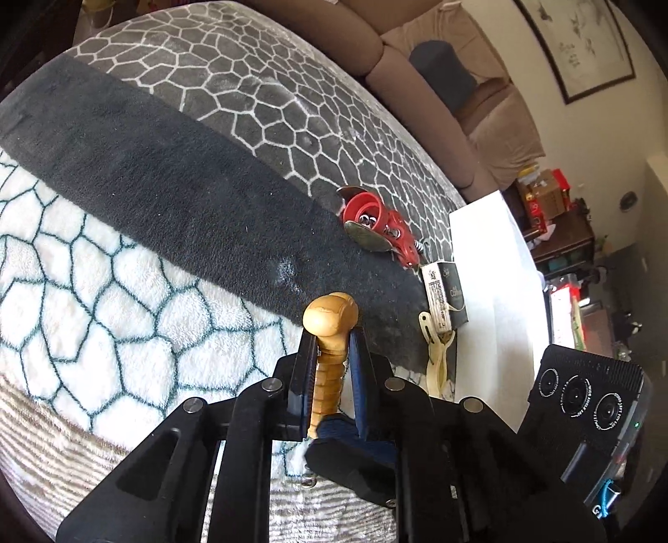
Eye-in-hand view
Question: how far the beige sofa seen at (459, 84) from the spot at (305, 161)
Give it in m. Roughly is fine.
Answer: roughly 1.22 m

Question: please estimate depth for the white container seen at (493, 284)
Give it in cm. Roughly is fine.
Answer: roughly 28 cm

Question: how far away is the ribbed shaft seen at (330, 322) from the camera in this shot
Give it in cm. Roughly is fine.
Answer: roughly 10 cm

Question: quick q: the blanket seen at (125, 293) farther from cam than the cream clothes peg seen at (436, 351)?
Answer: no

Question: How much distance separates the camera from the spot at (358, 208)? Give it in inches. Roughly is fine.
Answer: roughly 8 in

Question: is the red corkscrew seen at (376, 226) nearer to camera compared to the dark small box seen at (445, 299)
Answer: yes

